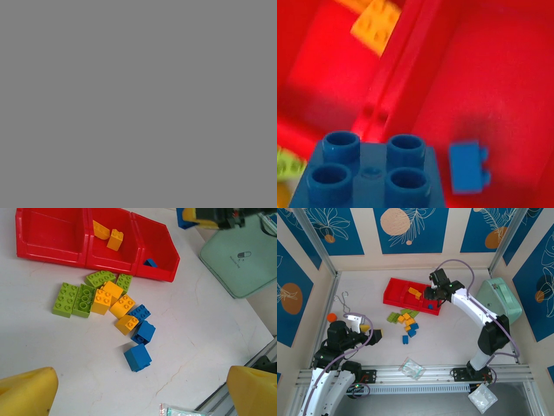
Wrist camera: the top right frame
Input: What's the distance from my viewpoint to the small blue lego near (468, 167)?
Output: Approximately 24 centimeters.
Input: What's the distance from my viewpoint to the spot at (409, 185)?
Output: Approximately 7 centimeters.
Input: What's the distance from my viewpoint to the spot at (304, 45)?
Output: Approximately 30 centimeters.
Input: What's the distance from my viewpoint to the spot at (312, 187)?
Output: Approximately 6 centimeters.
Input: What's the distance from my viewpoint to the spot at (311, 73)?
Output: Approximately 29 centimeters.
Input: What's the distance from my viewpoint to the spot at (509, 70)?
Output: Approximately 27 centimeters.
